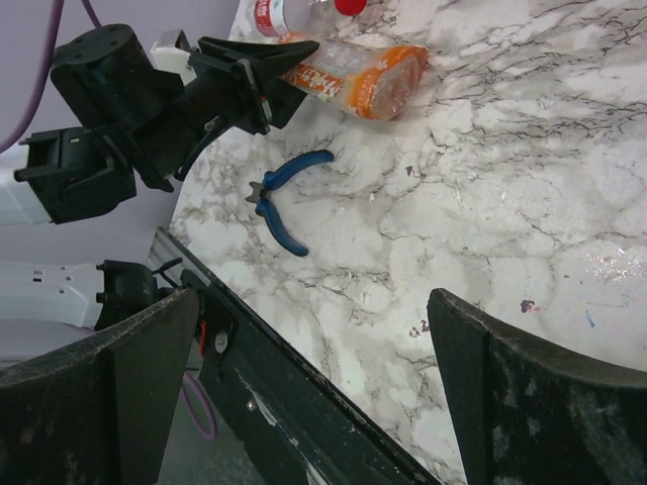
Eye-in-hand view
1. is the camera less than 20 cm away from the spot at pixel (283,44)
no
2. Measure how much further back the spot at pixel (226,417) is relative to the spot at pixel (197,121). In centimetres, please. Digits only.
12.5
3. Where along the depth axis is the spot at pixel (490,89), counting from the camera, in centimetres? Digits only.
30.5
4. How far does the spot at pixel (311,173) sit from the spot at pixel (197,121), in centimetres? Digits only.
14.1
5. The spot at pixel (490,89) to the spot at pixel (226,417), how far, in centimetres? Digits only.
45.6
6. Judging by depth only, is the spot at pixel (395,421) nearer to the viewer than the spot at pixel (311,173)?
yes
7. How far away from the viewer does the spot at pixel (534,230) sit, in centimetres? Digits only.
26.3
